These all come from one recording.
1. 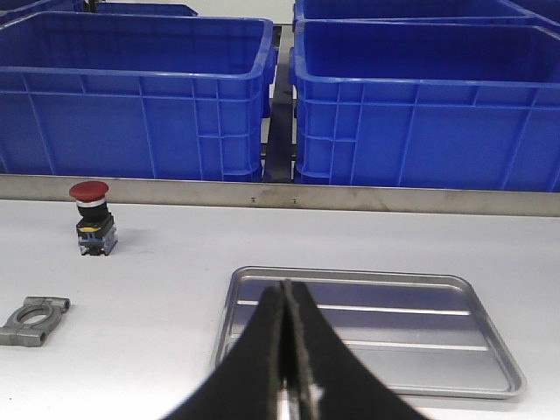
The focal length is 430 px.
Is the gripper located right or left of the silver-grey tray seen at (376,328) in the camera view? left
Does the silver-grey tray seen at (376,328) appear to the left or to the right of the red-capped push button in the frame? right
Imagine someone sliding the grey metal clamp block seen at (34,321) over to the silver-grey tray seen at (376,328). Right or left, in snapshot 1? right
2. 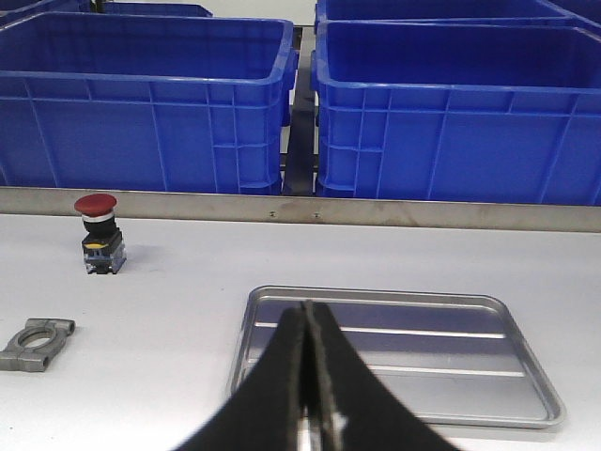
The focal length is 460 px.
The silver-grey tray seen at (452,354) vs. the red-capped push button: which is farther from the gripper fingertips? the red-capped push button
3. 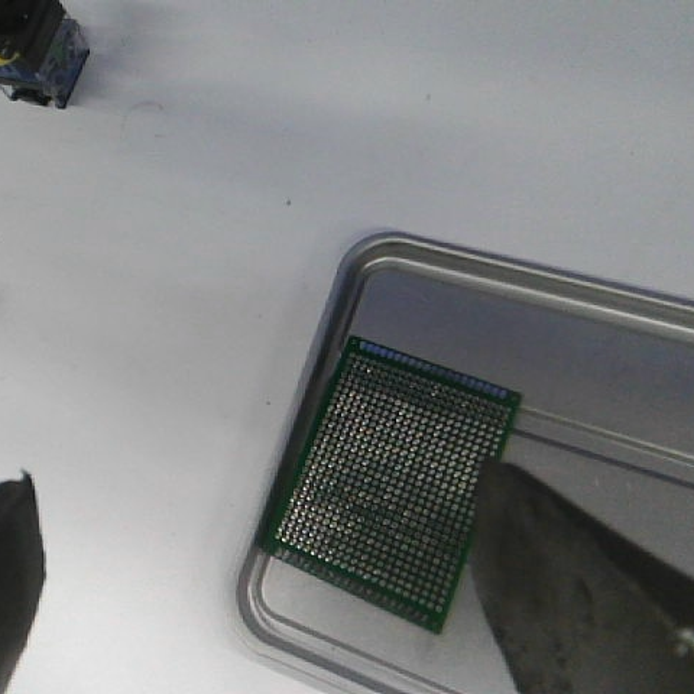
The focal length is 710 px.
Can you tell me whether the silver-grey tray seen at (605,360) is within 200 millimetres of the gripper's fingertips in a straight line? yes
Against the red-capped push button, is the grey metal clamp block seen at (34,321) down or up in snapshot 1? down
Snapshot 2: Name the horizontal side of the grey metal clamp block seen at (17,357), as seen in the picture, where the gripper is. right
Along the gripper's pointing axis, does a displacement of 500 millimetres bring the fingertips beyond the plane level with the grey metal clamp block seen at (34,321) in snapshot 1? yes
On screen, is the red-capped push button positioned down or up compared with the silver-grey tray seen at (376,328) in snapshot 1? up
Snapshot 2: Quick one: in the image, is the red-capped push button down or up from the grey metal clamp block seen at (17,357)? up
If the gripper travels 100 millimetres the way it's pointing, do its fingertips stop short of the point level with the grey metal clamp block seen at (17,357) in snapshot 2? yes
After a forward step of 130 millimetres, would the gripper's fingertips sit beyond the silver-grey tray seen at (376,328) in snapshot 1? no
